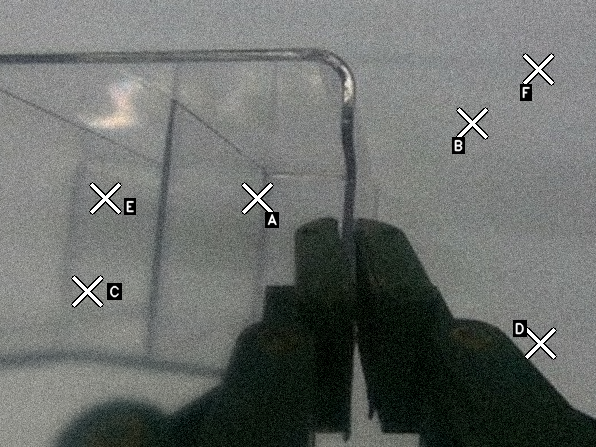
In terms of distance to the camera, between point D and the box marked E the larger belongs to the box marked E.
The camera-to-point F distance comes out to 17 centimetres.
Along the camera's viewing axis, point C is 20 centimetres out.
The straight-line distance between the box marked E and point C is 4 centimetres.
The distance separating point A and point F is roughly 11 centimetres.
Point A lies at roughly 19 centimetres from the camera.
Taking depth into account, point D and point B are 8 centimetres apart.
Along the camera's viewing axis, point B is 18 centimetres out.
